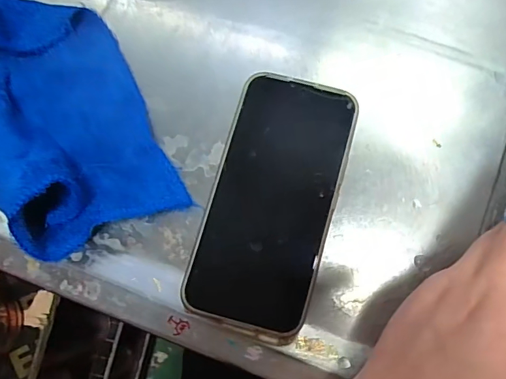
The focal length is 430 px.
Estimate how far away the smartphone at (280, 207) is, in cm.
26.2
